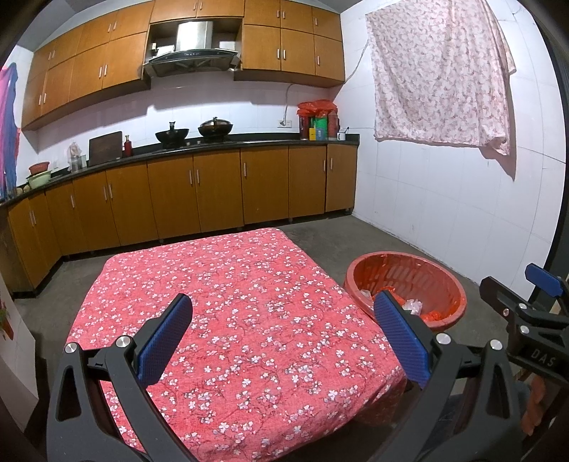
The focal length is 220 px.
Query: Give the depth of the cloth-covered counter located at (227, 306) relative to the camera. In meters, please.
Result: The depth is 0.35m.
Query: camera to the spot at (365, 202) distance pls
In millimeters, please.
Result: The depth is 2039mm.
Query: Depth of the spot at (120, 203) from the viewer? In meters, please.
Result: The camera is 1.37m from the spot at (120, 203).
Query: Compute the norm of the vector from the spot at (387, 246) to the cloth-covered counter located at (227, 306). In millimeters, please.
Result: Estimated: 1534mm.
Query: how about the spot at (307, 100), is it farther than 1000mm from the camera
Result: Yes.
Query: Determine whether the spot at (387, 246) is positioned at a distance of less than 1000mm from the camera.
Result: No.
